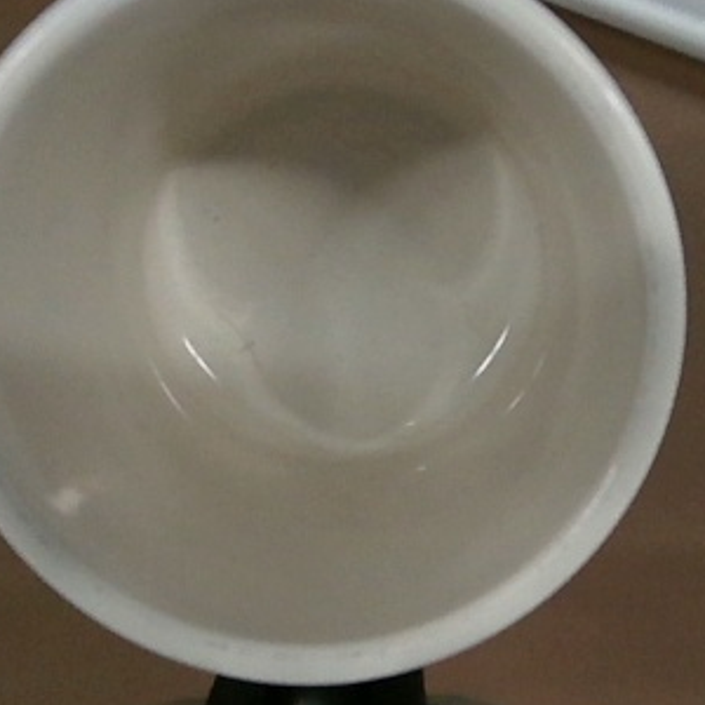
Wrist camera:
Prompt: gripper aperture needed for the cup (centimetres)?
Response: Around 9.9 centimeters, I'd say.

